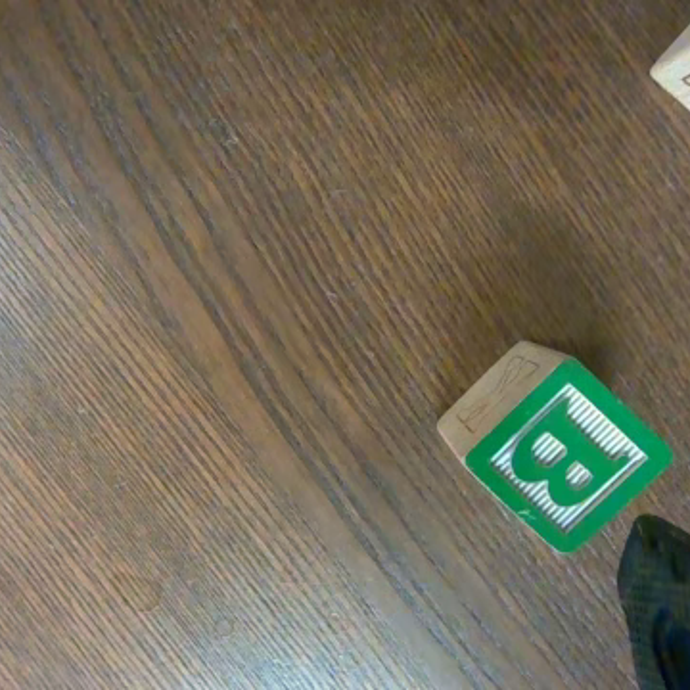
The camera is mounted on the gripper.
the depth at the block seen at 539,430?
6.2 inches.

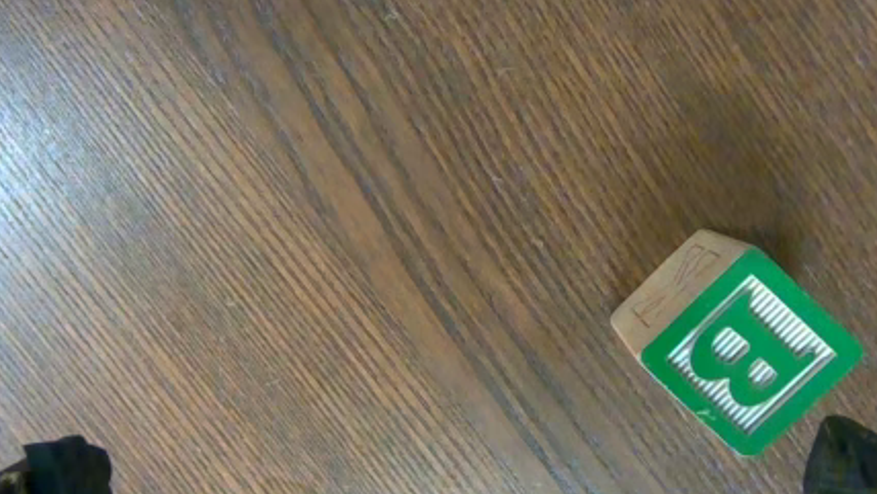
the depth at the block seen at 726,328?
4.8 inches.

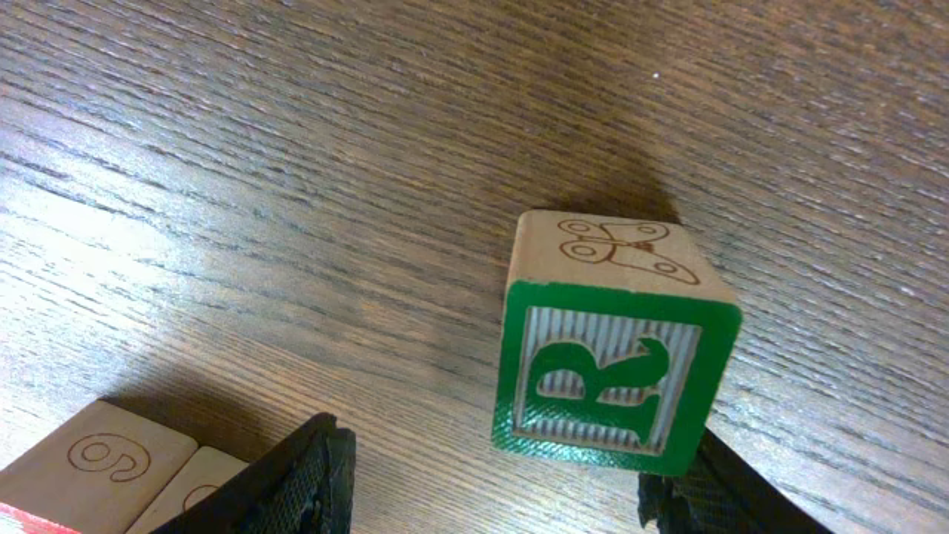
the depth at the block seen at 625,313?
2.4 inches.

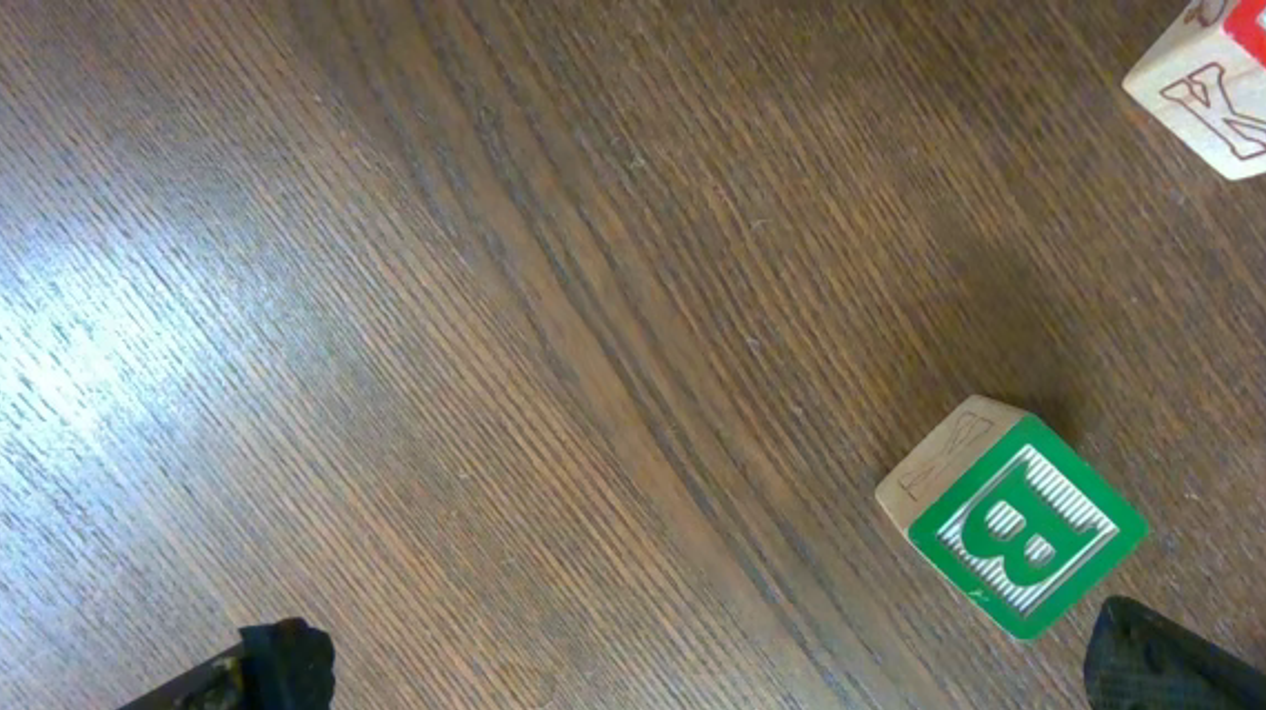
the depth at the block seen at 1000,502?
6.2 inches.

